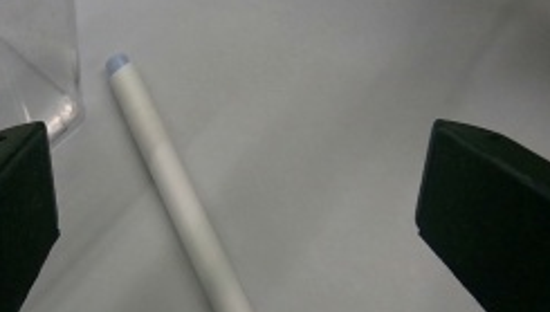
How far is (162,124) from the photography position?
20.0cm

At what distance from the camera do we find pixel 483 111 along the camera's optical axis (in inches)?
9.85

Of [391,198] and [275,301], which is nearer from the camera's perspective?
[275,301]

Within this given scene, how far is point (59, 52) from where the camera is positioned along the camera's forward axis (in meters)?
0.14

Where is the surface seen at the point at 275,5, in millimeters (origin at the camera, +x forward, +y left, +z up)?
(245, 1, 74)

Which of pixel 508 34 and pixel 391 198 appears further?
pixel 508 34

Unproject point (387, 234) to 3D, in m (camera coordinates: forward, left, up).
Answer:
(0.207, -0.045, -0.032)

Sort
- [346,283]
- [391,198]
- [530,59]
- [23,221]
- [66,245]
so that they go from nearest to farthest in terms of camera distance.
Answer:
[23,221]
[66,245]
[346,283]
[391,198]
[530,59]

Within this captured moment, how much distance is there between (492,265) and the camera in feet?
0.30

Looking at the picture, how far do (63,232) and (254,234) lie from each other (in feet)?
0.24

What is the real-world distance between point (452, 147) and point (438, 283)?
4.73 inches

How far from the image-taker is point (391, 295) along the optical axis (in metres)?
0.20

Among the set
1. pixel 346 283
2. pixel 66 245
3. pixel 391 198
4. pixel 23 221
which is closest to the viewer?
pixel 23 221

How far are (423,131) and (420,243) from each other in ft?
0.18

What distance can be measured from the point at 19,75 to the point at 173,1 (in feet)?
0.37

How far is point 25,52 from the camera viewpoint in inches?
5.07

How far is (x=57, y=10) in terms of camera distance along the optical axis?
129mm

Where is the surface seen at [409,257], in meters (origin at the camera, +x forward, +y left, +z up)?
(0.205, -0.053, -0.041)

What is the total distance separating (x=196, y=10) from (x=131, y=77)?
5.9cm

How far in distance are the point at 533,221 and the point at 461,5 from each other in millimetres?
225

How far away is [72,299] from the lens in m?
0.16

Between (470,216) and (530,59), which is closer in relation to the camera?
(470,216)

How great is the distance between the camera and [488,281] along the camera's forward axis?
9.1 cm
